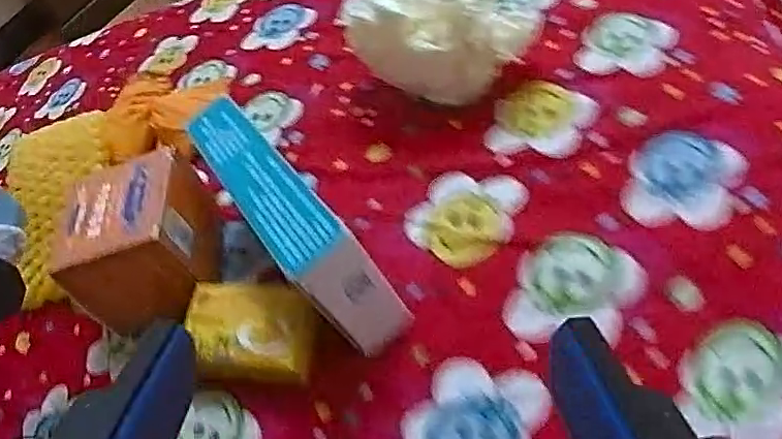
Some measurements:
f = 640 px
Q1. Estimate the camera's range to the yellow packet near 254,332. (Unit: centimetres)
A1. about 18.7 centimetres

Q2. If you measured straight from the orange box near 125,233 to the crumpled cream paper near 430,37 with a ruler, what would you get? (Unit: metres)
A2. about 0.125 metres

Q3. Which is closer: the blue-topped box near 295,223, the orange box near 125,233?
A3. the blue-topped box

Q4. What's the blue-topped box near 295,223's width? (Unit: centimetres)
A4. about 2.0 centimetres

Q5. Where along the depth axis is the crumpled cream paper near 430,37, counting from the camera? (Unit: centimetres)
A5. about 22.4 centimetres

